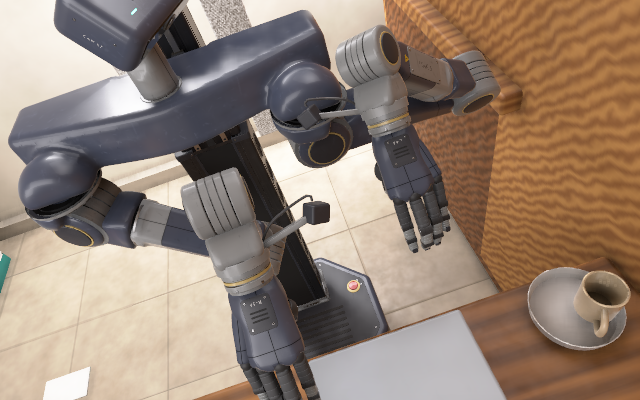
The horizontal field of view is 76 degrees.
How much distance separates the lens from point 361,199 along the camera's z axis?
6.614 ft

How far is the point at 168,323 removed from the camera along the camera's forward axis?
5.982 feet

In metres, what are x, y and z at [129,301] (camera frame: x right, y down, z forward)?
(-0.903, 0.481, 1.947)

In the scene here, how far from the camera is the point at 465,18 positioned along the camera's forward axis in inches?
43.06

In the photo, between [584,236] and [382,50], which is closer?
[382,50]

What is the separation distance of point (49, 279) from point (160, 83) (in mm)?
2036

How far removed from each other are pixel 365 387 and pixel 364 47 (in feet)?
1.48

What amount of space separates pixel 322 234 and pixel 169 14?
148.4cm

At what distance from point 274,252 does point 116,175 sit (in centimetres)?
200.2

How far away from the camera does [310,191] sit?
2126 mm

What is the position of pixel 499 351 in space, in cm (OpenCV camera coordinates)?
(34.0, 28.7, 77.9)

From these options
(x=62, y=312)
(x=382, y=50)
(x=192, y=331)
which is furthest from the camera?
(x=62, y=312)

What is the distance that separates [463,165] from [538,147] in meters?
0.52

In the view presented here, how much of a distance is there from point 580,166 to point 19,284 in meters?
2.57

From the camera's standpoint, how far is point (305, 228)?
1.98 meters

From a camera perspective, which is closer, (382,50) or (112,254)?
(382,50)

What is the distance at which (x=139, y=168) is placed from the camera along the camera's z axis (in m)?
2.38

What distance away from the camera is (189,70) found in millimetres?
656

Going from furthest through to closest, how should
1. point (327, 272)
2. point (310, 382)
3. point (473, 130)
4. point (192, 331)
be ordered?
point (192, 331) → point (327, 272) → point (473, 130) → point (310, 382)

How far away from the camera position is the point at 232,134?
85.5cm

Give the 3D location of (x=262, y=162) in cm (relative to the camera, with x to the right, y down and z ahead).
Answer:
(-13.0, -8.5, 92.8)

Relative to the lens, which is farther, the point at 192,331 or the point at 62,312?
the point at 62,312

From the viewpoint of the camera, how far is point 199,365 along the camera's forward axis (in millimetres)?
1667
